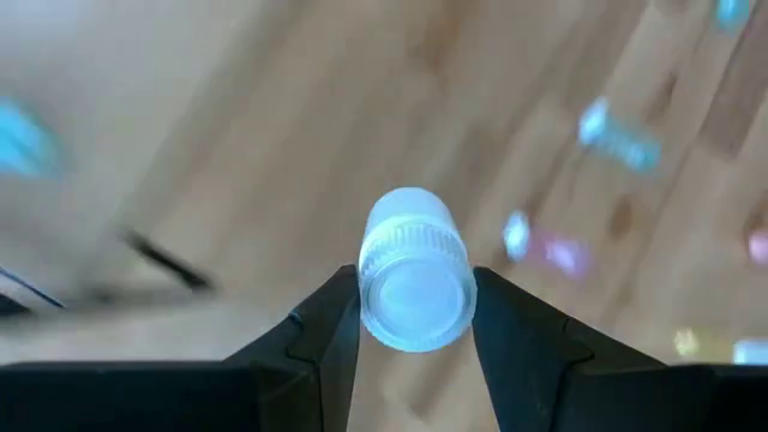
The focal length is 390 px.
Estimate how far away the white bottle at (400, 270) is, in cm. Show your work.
Physical size: about 2.8 cm
Edge pixels: (359, 274), (469, 265)
Size in pixels = sqrt((469 - 359)^2 + (274 - 265)^2) = 110 px
Distance from the camera = focal length * physical size / size in pixels = 390 * 2.8 / 110 = 9.9 cm
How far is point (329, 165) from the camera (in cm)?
32.1
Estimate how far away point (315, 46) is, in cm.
33.2
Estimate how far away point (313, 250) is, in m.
0.312
